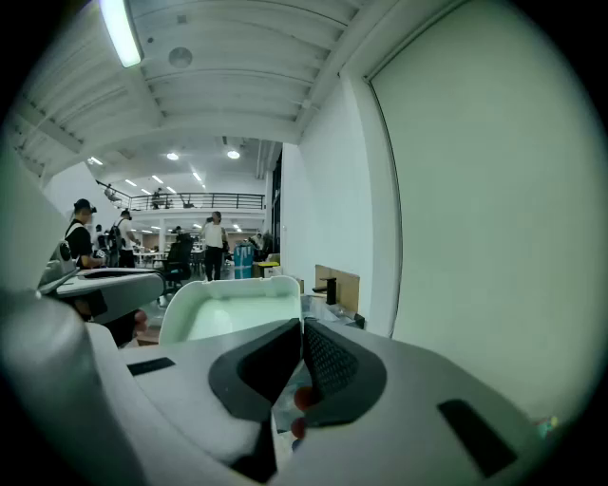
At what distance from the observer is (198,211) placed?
232.45 inches

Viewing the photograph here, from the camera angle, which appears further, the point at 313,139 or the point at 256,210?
the point at 256,210

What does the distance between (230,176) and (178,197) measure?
113.83 inches

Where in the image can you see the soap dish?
(228, 309)

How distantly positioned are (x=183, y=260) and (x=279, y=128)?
274.4 cm

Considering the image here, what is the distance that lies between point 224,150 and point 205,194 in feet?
7.314

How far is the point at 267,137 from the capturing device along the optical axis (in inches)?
68.91

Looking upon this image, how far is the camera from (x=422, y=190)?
608 millimetres

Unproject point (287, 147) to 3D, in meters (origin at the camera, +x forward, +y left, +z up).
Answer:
(2.791, 0.383, 2.105)

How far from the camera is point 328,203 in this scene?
46.31 inches

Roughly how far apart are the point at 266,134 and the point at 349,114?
4.501ft

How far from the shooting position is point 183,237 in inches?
91.55

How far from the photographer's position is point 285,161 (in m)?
2.893

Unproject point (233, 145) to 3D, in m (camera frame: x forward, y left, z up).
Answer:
(5.035, 3.055, 4.169)

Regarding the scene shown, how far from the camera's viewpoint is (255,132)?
1623mm

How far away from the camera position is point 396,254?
0.744m

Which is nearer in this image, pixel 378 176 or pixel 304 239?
pixel 378 176

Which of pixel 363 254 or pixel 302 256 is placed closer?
pixel 363 254
